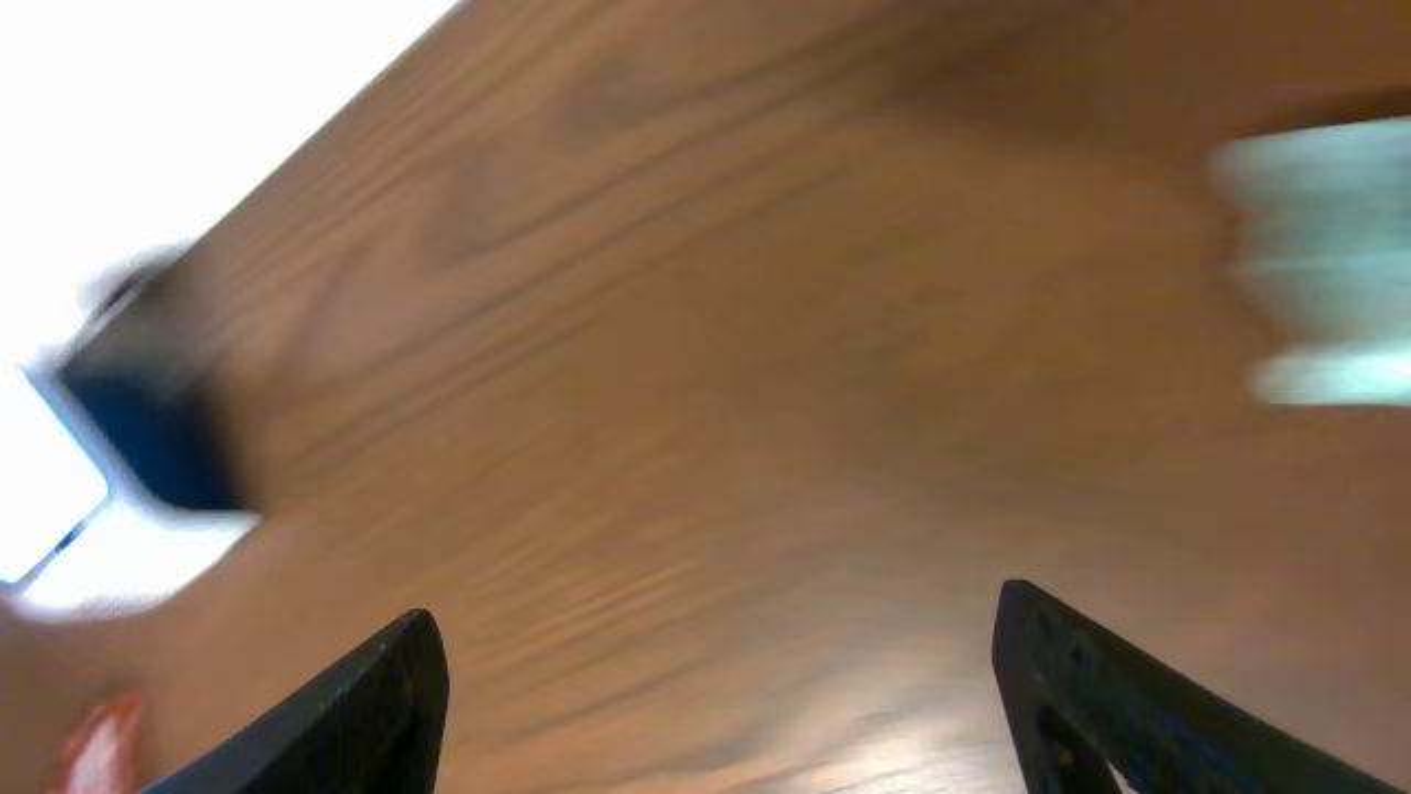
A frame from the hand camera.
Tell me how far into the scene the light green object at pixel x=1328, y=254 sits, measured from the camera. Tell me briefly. Approximately 19.5cm.
